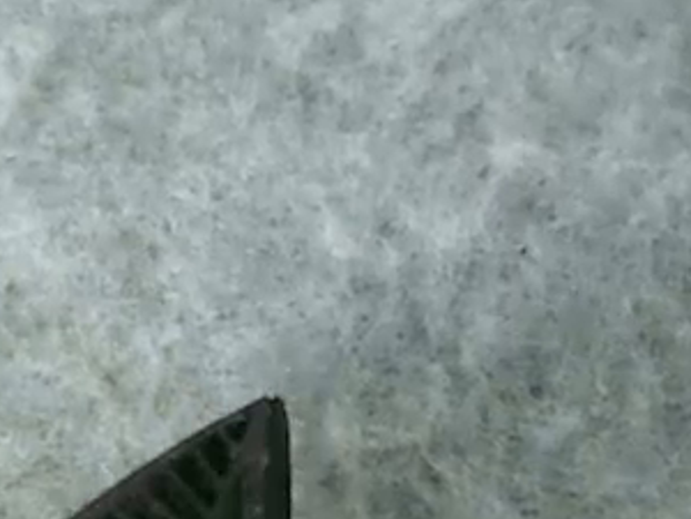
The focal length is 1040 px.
- camera depth of the point at (208,282): 13 centimeters
- depth at the point at (473,335): 13 centimeters
- camera-to-point at (581,296) distance: 14 centimeters
- dist the point at (44,8) to the point at (473,335): 7 centimeters
